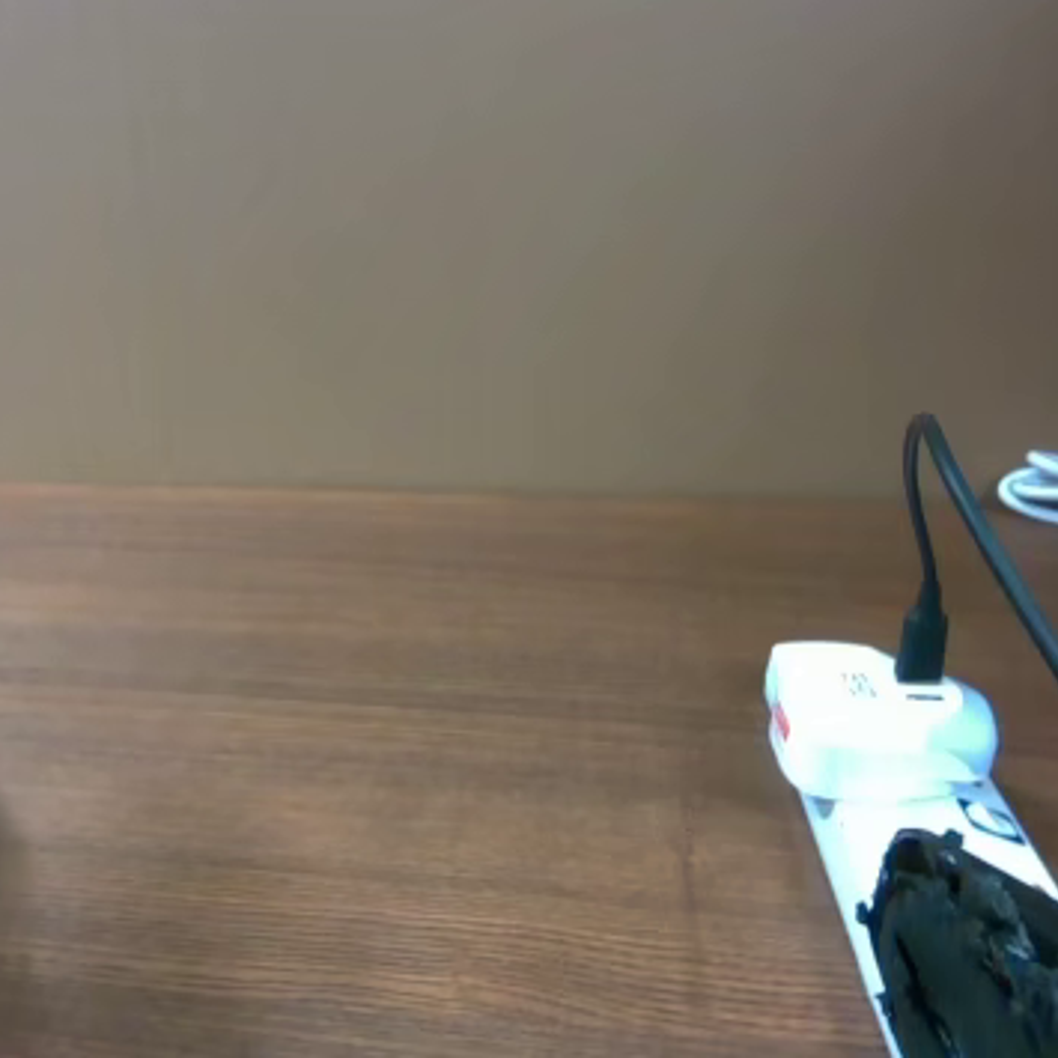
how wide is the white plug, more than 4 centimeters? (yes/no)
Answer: Yes
